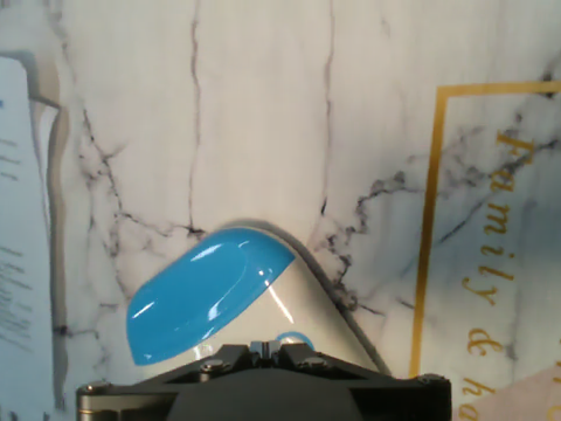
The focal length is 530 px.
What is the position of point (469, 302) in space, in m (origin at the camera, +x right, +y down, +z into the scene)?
(0.105, 0.051, 0.297)

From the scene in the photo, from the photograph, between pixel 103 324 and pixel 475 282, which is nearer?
pixel 475 282

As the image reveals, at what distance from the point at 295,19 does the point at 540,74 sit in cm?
12.8

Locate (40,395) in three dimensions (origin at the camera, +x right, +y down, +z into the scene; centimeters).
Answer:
(-20.7, 16.0, 45.7)

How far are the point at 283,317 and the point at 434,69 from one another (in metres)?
0.161

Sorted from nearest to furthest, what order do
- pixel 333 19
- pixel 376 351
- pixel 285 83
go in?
1. pixel 333 19
2. pixel 285 83
3. pixel 376 351

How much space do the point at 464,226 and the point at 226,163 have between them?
0.481 ft

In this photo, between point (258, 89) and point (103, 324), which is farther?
point (103, 324)

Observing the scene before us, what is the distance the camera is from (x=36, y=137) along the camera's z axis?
1.229 feet

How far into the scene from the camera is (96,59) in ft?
1.147

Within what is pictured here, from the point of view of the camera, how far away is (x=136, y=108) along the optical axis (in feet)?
1.142

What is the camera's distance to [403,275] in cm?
30.8

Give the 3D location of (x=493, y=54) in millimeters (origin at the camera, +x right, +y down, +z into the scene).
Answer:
(104, -76, 259)

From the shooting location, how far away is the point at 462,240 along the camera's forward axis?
0.950 ft

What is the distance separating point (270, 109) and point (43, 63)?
17.4 centimetres

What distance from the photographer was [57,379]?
447 millimetres

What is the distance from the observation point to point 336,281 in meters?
0.326

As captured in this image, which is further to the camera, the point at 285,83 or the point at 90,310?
the point at 90,310

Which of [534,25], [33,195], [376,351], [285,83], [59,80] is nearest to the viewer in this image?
[534,25]

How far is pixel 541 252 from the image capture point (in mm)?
276

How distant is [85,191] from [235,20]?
0.170 m

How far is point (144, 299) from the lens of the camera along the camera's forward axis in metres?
0.360
